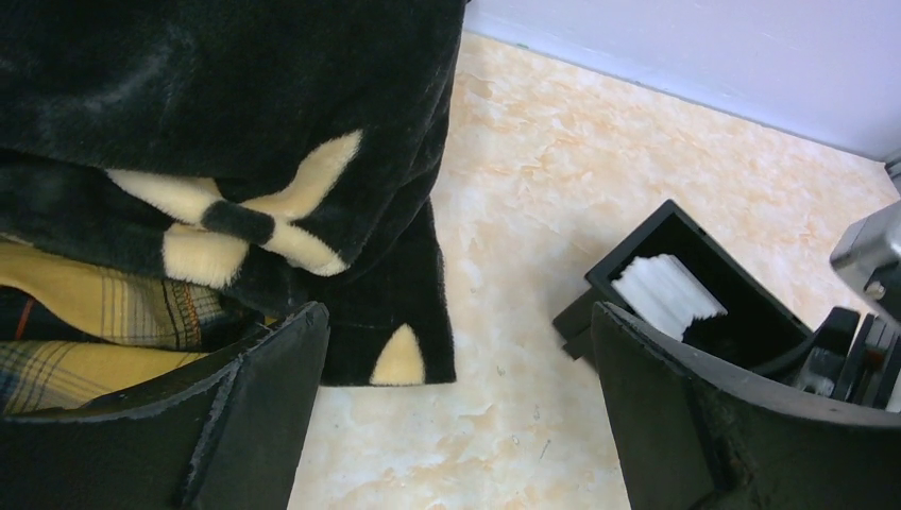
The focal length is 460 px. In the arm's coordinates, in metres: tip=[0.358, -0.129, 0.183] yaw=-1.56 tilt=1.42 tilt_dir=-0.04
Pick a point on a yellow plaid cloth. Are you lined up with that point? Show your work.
Yellow plaid cloth: at (96, 330)
Where the gripper would land if it went straight down: (372, 418)
Offset right in the image ≈ -0.124 m
Offset up in the image ≈ 0.004 m
Image right, in the arm's axes = (cos(yaw), sin(yaw)) = (cos(-1.56), sin(-1.56)) = (0.011, -1.000)
Image up, in the arm's axes = (-sin(yaw), cos(yaw)) = (1.000, 0.011)
Move = offset right × image right + offset up × image up = -0.124 × (0.011, -1.000) + 0.004 × (1.000, 0.011) = (0.003, 0.124) m
New position = tip + move = (0.358, -0.129) + (0.003, 0.124) = (0.361, -0.005) m
Distance to move = √(0.003² + 0.124²) = 0.124 m
Lined up (within 0.02 m)? 0.124 ≥ 0.02, so no
